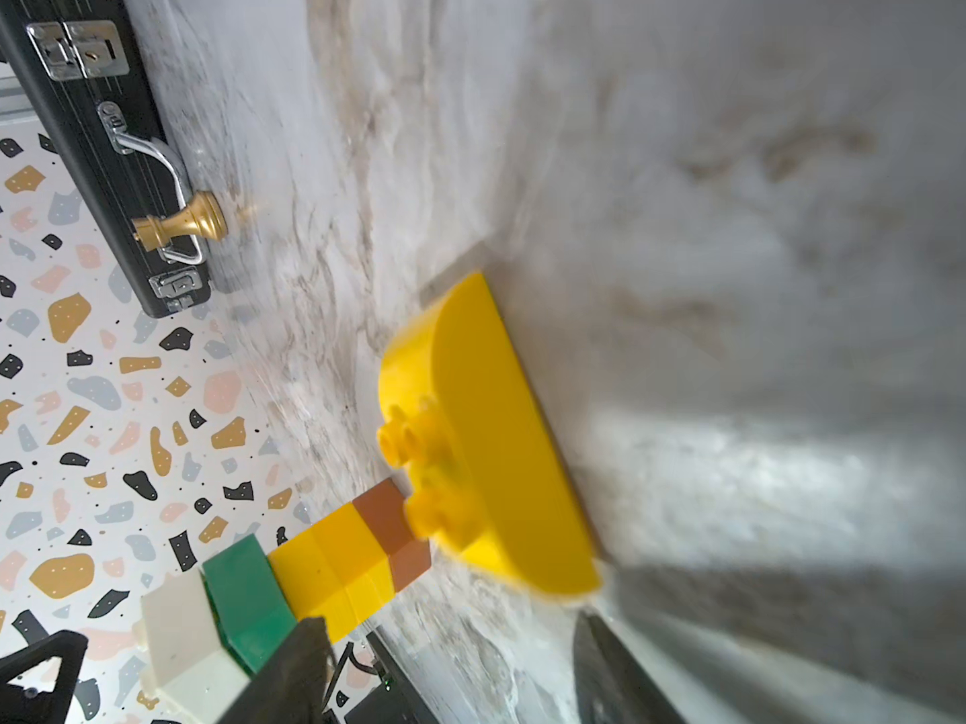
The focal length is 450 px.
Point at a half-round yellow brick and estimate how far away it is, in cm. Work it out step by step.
Pixel: (487, 436)
Opposite edges: (411, 484), (549, 427)
Span in the image = sqrt((549 - 411)^2 + (484 - 427)^2) = 149 px
Real span: about 2.9 cm
Depth = focal length * real span / span in the image = 450 * 2.9 / 149 = 8.8 cm
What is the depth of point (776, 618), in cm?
6.5
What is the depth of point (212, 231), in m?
0.28
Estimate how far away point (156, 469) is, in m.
0.65
